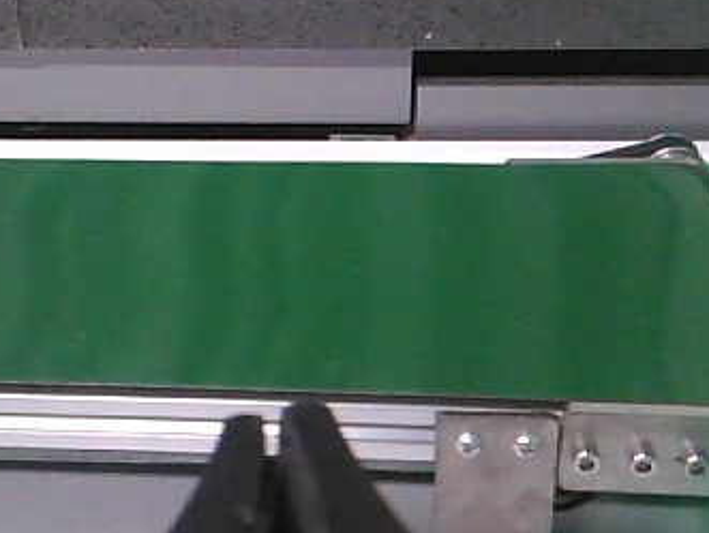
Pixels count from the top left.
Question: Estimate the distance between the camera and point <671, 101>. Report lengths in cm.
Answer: 60.4 centimetres.

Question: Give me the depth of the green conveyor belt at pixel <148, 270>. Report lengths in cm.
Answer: 35.5 centimetres.

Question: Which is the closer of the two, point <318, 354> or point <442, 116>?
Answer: Point <318, 354>.

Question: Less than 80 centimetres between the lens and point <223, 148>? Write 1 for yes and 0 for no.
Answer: 1

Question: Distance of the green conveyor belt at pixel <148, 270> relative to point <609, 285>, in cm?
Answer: 15.1 centimetres.

